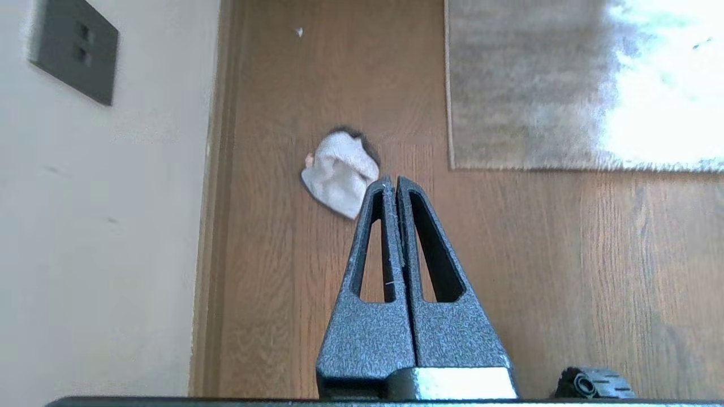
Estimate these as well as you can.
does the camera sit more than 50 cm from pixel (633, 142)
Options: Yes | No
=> Yes
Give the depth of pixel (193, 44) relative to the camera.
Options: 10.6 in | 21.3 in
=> 21.3 in
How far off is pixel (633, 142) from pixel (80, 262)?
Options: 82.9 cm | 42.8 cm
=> 82.9 cm
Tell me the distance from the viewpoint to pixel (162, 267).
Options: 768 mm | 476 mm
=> 476 mm
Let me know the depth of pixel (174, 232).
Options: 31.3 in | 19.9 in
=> 19.9 in
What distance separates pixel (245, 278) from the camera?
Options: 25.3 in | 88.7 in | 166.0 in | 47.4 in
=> 25.3 in
